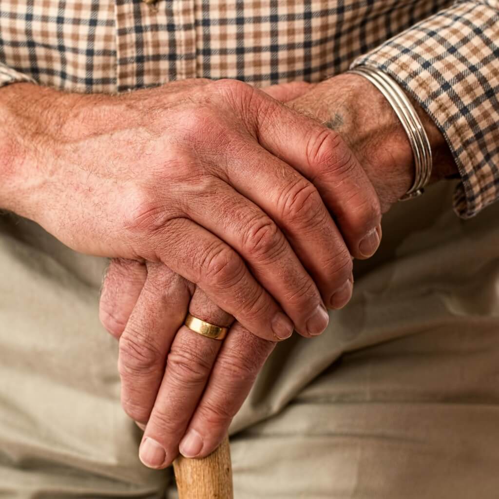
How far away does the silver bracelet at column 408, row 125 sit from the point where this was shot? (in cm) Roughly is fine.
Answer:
About 51 centimeters from the camera.
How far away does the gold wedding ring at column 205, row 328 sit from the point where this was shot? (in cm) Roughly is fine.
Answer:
About 48 centimeters from the camera.
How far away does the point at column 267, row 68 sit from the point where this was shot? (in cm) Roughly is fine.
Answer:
About 55 centimeters from the camera.
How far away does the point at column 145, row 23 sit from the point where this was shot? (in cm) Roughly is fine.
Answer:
About 54 centimeters from the camera.
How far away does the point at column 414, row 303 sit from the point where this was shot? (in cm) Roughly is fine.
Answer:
About 58 centimeters from the camera.
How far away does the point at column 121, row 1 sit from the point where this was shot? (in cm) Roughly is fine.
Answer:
About 53 centimeters from the camera.
